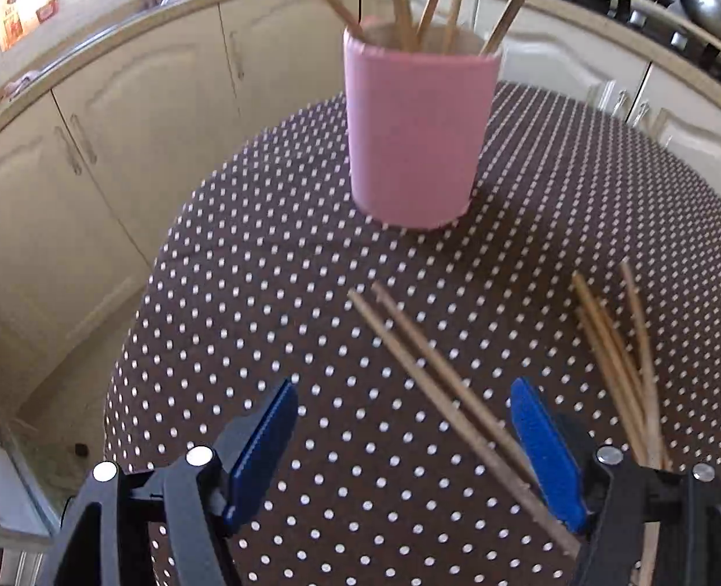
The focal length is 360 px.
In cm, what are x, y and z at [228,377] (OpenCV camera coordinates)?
(-6.7, 4.2, 16.7)

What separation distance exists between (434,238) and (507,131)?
0.515ft

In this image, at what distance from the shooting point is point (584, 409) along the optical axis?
0.480 ft

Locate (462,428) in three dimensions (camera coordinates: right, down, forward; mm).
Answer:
(45, 62, 148)

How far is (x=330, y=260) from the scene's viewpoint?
0.203 metres

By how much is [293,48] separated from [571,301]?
954 millimetres

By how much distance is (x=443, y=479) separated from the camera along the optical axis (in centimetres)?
13.8

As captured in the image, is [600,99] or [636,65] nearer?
[636,65]

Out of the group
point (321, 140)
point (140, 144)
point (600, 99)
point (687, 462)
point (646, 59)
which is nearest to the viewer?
point (687, 462)

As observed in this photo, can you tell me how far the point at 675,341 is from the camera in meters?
0.159

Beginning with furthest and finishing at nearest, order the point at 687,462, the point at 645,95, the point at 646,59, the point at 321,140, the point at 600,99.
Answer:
the point at 600,99 → the point at 645,95 → the point at 646,59 → the point at 321,140 → the point at 687,462

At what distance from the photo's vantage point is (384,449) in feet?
0.478

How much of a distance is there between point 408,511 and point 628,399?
4.98 inches

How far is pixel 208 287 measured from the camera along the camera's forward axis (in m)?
0.197

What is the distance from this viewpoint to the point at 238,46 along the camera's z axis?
0.688 metres

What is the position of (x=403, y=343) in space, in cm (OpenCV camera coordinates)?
(2.1, 2.5, 17.3)

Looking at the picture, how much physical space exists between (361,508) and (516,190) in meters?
0.224

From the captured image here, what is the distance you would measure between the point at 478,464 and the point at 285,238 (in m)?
0.163

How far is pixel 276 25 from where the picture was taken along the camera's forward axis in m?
0.705

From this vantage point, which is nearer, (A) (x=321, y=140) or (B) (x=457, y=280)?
(B) (x=457, y=280)

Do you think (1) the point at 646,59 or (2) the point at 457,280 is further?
(1) the point at 646,59

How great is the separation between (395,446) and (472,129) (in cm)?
15.5

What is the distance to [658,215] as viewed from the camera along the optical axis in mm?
219
